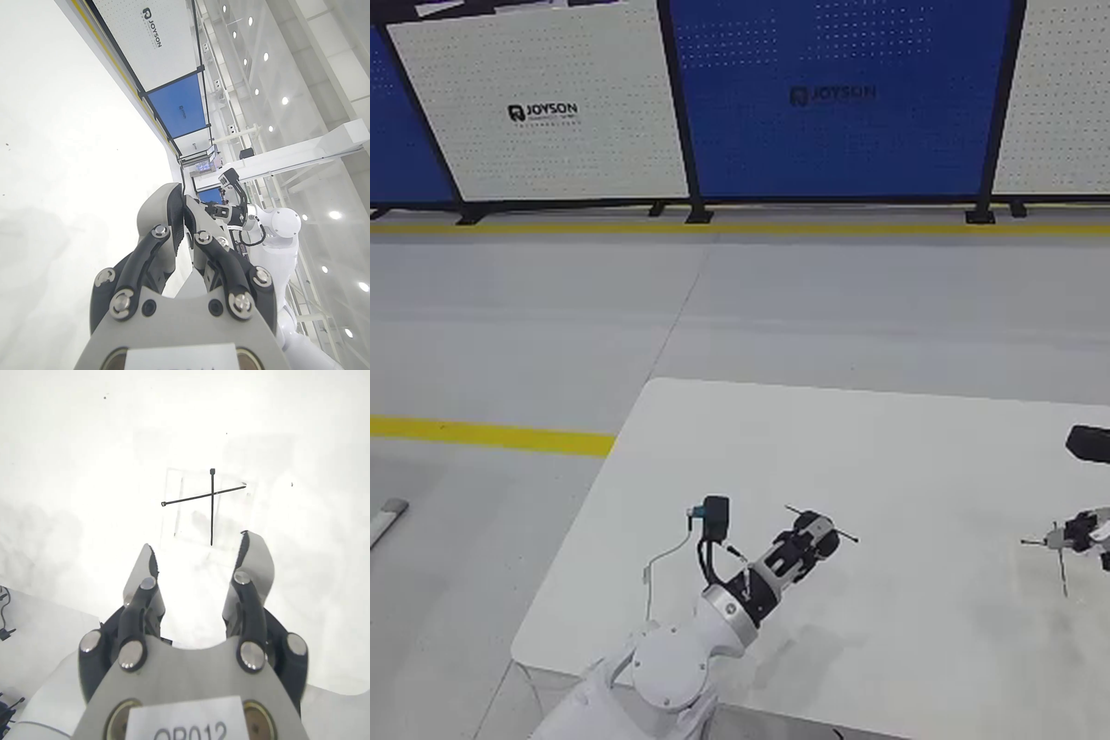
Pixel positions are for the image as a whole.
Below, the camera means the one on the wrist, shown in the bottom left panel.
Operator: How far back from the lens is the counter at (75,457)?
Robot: 9.0 in
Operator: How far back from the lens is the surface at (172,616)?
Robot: 11.2 in
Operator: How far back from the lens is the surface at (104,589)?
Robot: 12.1 in
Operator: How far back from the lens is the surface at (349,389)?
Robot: 4.8 in
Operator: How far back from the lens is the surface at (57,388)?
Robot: 7.8 in
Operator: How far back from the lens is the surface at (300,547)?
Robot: 7.2 in
